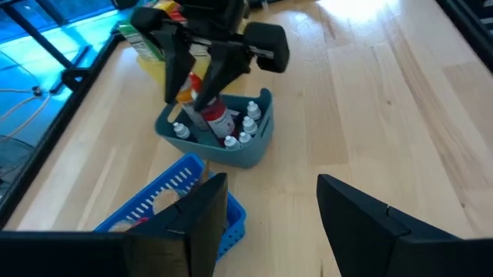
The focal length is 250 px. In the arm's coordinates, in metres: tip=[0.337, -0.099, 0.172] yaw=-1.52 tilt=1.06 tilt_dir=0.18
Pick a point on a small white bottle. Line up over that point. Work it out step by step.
Small white bottle: at (249, 123)
Spot straight below the gripper: (303, 273)
Gap right in the picture ≈ -0.043 m
Gap up in the picture ≈ 0.168 m
Picture right, in the arm's axes = (cos(yaw), sin(yaw)) = (cos(-1.52), sin(-1.52)) = (0.051, -0.999)
Picture up, in the arm's axes = (-sin(yaw), cos(yaw)) = (0.999, 0.051)
Move = gap right × picture right + gap up × picture up = -0.043 × (0.051, -0.999) + 0.168 × (0.999, 0.051) = (0.166, 0.052) m
Goal = tip + move = (0.337, -0.099) + (0.166, 0.052) = (0.503, -0.047) m
Distance to move = √(0.166² + 0.052²) = 0.174 m
Lined up to begin with (within 0.02 m)? 0.174 ≥ 0.02, so no
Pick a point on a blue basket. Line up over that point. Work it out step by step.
Blue basket: at (180, 175)
Spot straight below the gripper: (303, 273)
Gap right in the picture ≈ -0.128 m
Gap up in the picture ≈ 0.104 m
Picture right, in the arm's axes = (cos(yaw), sin(yaw)) = (cos(-1.52), sin(-1.52)) = (0.051, -0.999)
Picture up, in the arm's axes = (-sin(yaw), cos(yaw)) = (0.999, 0.051)
Move = gap right × picture right + gap up × picture up = -0.128 × (0.051, -0.999) + 0.104 × (0.999, 0.051) = (0.097, 0.133) m
Goal = tip + move = (0.337, -0.099) + (0.097, 0.133) = (0.434, 0.034) m
Distance to move = √(0.097² + 0.133²) = 0.165 m
Lined up to begin with (within 0.02 m)? 0.165 ≥ 0.02, so no
